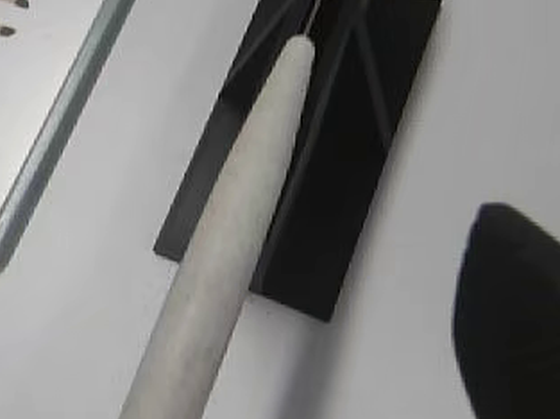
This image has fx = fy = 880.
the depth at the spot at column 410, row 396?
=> The z-distance from the camera to the spot at column 410, row 396 is 362 mm.
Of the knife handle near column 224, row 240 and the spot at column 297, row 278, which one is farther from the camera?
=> In terms of distance to the camera, between the spot at column 297, row 278 and the knife handle near column 224, row 240 the larger belongs to the spot at column 297, row 278.
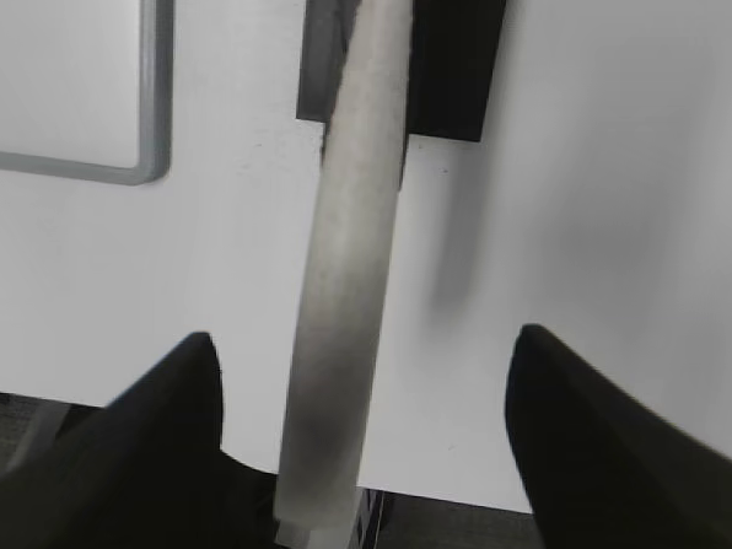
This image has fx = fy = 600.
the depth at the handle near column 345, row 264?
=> The z-distance from the camera to the handle near column 345, row 264 is 124 mm.
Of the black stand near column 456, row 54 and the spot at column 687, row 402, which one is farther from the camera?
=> In terms of distance to the camera, between the spot at column 687, row 402 and the black stand near column 456, row 54 the larger belongs to the spot at column 687, row 402.
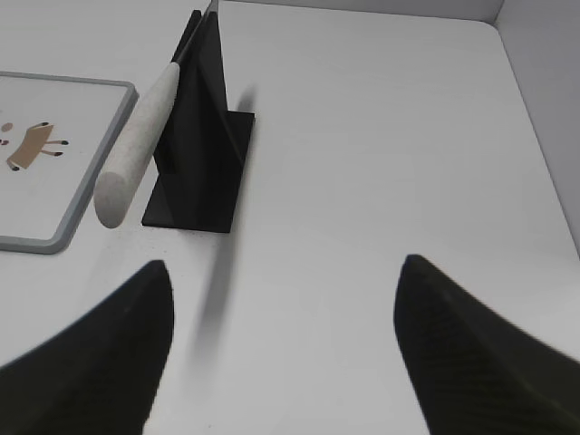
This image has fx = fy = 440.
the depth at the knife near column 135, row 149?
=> The z-distance from the camera to the knife near column 135, row 149 is 248 mm.
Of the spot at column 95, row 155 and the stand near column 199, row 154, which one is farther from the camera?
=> In terms of distance to the camera, between the stand near column 199, row 154 and the spot at column 95, row 155 the larger belongs to the spot at column 95, row 155.
